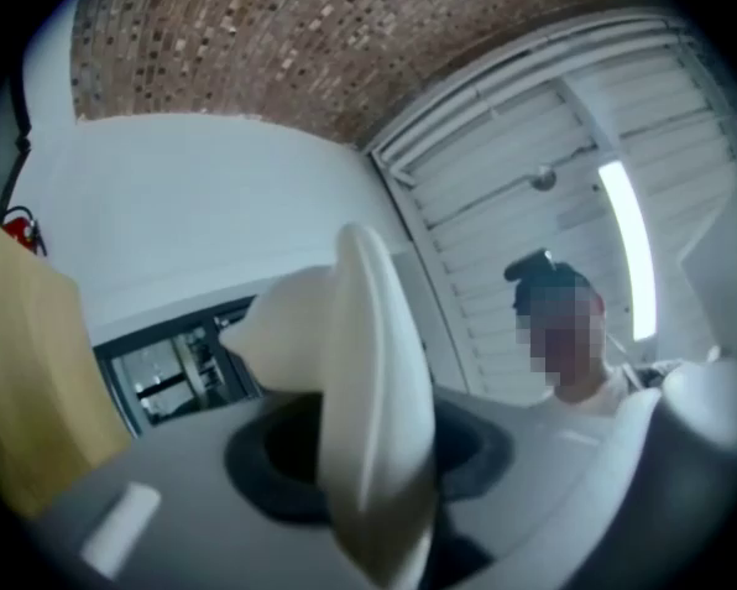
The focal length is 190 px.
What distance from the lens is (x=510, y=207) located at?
51.42 inches

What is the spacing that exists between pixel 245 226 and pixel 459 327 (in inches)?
77.01

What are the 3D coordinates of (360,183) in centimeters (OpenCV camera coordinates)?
(-7.2, -98.3, 150.1)

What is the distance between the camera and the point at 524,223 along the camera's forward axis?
4.153ft

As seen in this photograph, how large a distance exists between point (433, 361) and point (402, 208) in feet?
5.347

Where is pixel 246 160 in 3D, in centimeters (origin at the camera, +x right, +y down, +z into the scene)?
(-69.1, -76.3, 81.1)

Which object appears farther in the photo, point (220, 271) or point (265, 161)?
point (265, 161)

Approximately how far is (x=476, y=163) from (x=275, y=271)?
6.119ft

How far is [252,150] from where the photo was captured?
84.6cm

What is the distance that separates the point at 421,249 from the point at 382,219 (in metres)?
0.453

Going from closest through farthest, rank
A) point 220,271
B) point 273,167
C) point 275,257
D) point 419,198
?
point 220,271, point 275,257, point 273,167, point 419,198

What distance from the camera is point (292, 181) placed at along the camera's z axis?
1000 mm

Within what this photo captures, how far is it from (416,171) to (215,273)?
1991 mm

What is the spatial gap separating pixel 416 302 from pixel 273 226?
1.456m

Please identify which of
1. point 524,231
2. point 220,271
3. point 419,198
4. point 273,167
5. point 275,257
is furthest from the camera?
point 419,198

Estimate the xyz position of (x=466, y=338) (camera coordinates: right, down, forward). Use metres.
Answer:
(1.063, 0.471, 1.858)

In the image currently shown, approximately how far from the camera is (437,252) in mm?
1855

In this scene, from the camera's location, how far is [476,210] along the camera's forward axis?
149.9 centimetres

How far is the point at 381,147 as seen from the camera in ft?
4.866

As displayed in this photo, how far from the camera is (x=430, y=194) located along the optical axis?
1.722 meters

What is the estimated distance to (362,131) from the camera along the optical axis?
55.06 inches

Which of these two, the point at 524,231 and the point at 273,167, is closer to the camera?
the point at 273,167

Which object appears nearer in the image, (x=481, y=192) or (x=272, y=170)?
(x=272, y=170)
